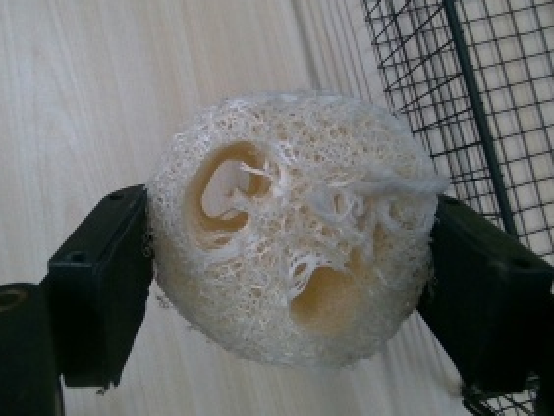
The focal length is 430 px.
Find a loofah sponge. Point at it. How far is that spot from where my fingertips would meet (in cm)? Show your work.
Where the fingertips would meet: at (268, 207), depth ~ 11.2 cm
Loofah sponge: at (295, 185), depth ~ 8.2 cm
Forward = object depth - fingertip depth = 8.2 - 11.2 = -3.0 cm
Right of the fingertips ~ 0.3 cm
Down from the fingertips ~ -0.6 cm
Distance = sqrt(forward**2 + right**2 + down**2) = sqrt((-3.0)**2 + 0.3**2 + (-0.6)**2) = 3.1 cm
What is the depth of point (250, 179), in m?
0.088
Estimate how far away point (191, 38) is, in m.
0.228
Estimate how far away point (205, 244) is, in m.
0.087
